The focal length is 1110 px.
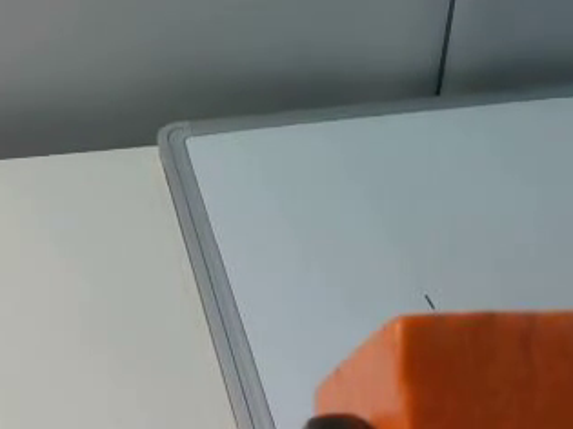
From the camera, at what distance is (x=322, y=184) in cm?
72.3

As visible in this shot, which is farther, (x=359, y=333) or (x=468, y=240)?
(x=468, y=240)

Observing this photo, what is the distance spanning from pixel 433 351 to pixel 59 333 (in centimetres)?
52.8

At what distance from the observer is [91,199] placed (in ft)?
2.347

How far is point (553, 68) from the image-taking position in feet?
2.776

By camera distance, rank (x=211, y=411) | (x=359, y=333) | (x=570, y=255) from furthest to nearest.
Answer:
(x=570, y=255), (x=359, y=333), (x=211, y=411)

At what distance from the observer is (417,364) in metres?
0.108

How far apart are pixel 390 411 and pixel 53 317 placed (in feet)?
1.756

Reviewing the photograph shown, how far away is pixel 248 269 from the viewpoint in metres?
0.655

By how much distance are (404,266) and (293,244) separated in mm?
67

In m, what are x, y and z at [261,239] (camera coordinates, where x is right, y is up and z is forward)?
(-0.015, -0.015, 0.678)

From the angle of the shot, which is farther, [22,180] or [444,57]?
[444,57]

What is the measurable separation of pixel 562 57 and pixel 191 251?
1.122 ft

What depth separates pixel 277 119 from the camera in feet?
2.573

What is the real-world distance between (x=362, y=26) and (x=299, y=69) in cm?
5.5

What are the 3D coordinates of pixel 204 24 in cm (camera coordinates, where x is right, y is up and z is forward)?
(-5.7, 13.3, 77.3)

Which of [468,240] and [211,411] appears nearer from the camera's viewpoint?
[211,411]

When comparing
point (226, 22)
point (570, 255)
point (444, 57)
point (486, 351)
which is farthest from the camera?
point (444, 57)

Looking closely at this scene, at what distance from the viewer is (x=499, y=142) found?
2.521 ft

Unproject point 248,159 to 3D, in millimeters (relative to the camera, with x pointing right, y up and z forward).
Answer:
(-25, 37, 744)

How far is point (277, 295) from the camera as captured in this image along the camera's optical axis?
637mm

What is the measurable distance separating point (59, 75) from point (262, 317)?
10.43 inches

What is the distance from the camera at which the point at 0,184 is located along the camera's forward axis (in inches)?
28.53
